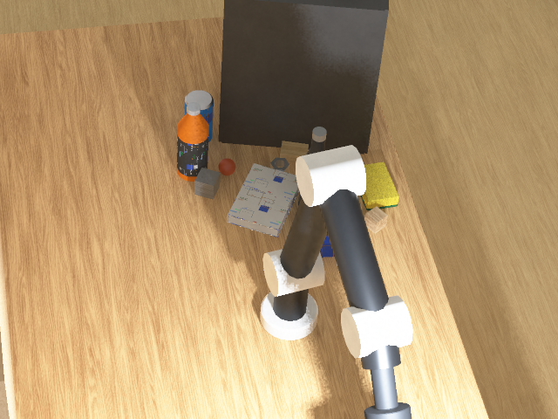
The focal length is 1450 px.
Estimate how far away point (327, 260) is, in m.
3.15
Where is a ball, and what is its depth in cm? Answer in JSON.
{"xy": [227, 167], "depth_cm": 327.7}
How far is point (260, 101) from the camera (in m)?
3.27
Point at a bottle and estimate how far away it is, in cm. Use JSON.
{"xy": [192, 143], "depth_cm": 319.8}
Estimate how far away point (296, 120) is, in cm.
331.2
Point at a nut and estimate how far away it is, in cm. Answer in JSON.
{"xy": [281, 163], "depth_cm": 333.0}
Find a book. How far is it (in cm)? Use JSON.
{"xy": [264, 200], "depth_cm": 322.6}
